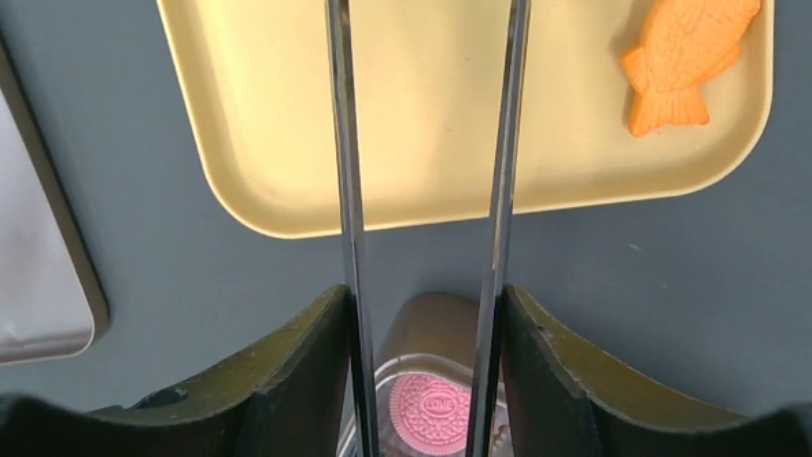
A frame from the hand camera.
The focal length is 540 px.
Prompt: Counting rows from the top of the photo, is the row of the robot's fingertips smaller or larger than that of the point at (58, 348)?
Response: Smaller.

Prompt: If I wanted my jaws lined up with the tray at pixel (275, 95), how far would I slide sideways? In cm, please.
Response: 6.4 cm left.

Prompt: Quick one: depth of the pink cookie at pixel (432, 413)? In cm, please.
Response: 23.7 cm.

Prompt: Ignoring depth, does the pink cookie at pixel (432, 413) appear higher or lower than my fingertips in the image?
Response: Lower.

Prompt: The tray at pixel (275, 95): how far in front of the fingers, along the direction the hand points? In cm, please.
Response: 10.3 cm.

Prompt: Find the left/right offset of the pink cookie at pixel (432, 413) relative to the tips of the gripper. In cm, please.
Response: 0.1 cm right.

